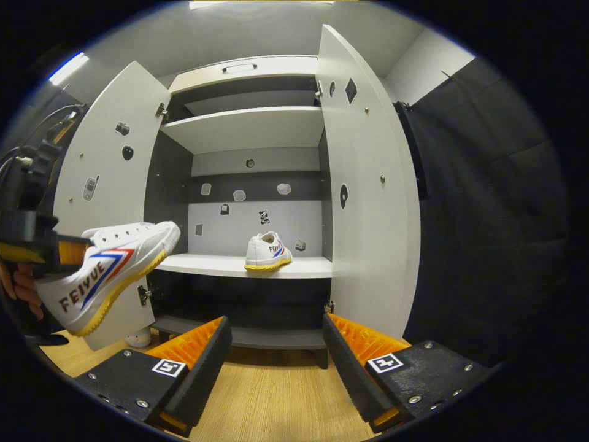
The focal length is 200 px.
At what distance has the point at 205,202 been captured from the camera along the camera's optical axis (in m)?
0.691

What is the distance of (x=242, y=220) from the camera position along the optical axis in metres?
0.693

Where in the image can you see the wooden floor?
[272, 405]

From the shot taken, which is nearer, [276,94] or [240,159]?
[276,94]

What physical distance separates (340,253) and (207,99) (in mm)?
725

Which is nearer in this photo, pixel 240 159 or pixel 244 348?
pixel 244 348

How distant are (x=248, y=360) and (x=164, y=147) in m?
0.789

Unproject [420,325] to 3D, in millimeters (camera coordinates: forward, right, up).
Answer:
(737, 695, -607)

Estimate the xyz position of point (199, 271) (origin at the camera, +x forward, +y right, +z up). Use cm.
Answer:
(39.6, -21.6, -13.2)

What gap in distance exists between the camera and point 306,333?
42.9 cm

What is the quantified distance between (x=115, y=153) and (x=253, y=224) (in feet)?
1.720

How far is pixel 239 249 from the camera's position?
0.687 meters

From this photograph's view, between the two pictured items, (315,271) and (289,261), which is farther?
(289,261)

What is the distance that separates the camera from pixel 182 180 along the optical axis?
0.623 m

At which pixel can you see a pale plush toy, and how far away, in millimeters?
[140,338], 330 millimeters

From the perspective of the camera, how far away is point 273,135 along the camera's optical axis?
2.033 feet

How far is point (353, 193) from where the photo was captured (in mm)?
282

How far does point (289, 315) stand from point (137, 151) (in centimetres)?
68.6

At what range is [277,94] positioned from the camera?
0.571 metres
